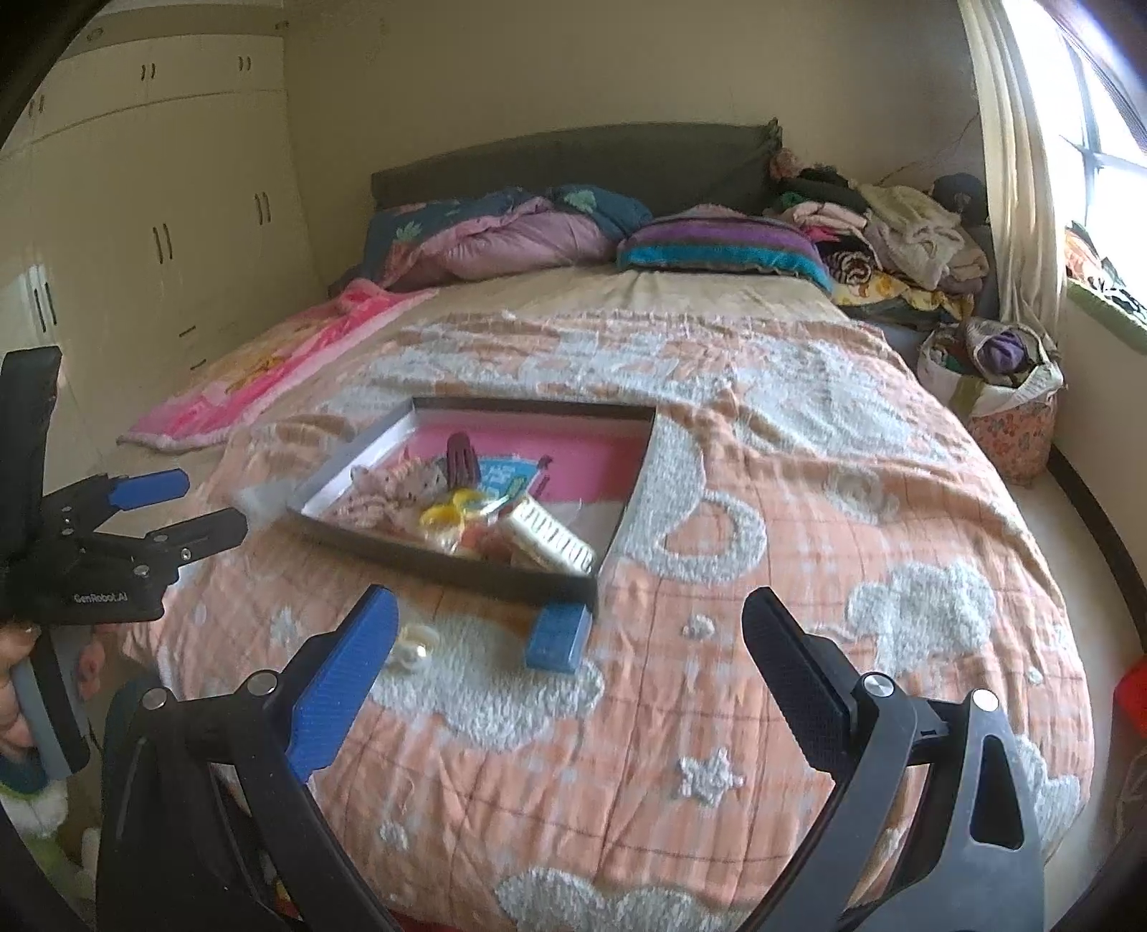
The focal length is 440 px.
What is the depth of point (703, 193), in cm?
165.1
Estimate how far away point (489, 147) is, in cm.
181.4
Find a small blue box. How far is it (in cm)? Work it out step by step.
Location: (559, 635)
Endpoints: (532, 629), (585, 644)
Apparent size = sqrt((585 - 532)^2 + (644 - 629)^2) = 55 px
Physical size: about 3.3 cm
Depth = focal length * physical size / apparent size = 440 * 3.3 / 55 = 26.4 cm
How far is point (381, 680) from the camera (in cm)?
25.1
